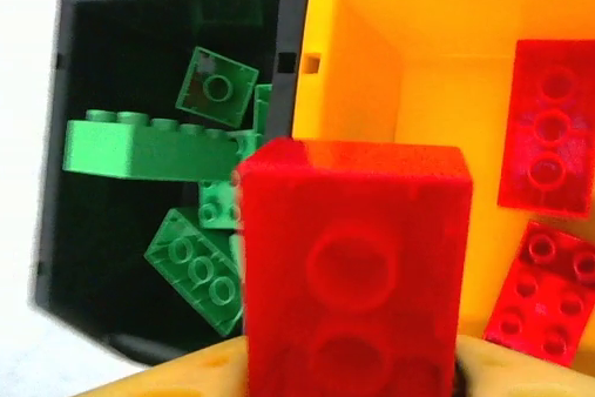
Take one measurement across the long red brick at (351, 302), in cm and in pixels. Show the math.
Actual size ≈ 3.2 cm
Edges: (243, 302), (459, 302)
Size in the image = 459 − 243 = 216 px
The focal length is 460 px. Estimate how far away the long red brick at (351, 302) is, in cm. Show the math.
Depth = focal length × actual size ÷ size in the image = 460 × 3.2 ÷ 216 = 6.8 cm
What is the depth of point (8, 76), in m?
0.329
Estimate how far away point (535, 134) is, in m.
0.170
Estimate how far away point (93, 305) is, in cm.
21.7
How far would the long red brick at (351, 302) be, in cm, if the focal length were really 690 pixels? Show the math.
Depth = focal length × actual size ÷ size in the image = 690 × 3.2 ÷ 216 = 10.2 cm
